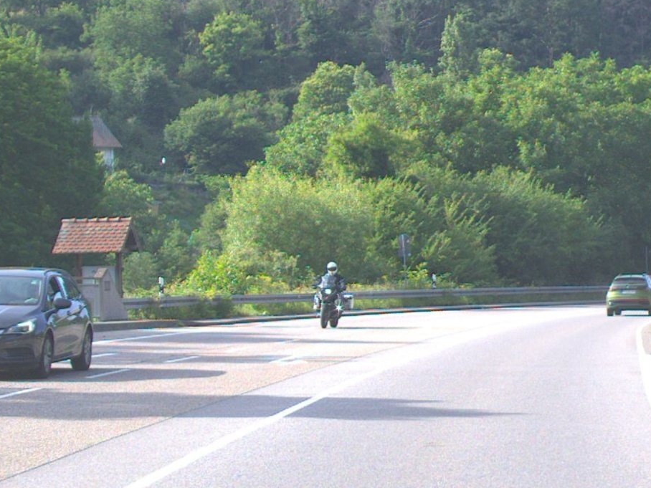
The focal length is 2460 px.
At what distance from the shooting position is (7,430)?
75.8 feet

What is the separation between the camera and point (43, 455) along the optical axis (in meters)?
19.9

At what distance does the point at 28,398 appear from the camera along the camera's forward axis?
28.5 meters

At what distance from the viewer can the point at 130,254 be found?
70415 millimetres

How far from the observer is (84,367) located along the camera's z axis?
34138 millimetres

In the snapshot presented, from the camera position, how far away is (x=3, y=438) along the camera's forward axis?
865 inches

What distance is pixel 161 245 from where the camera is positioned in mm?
71793

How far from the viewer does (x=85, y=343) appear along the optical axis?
34290 mm

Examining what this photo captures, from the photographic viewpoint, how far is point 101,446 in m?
20.8
